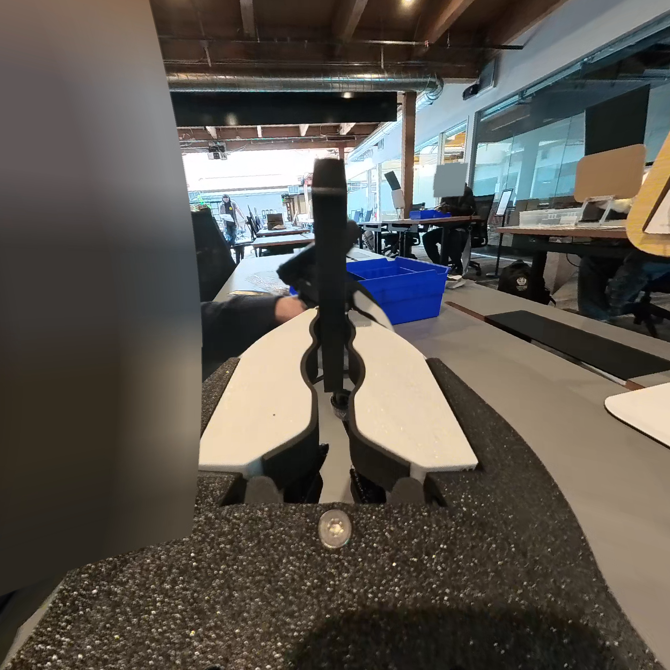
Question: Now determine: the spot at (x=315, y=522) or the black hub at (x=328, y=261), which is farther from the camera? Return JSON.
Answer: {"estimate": "black hub at (x=328, y=261)"}

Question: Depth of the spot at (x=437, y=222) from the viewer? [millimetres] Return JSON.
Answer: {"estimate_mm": 3114}

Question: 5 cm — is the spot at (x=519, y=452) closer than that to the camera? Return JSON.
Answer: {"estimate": false}

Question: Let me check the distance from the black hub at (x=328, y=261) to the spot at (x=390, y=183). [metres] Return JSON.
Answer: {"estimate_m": 3.944}

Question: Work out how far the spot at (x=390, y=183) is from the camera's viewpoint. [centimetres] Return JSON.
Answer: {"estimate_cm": 350.4}

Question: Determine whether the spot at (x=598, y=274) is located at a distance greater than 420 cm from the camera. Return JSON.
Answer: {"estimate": false}

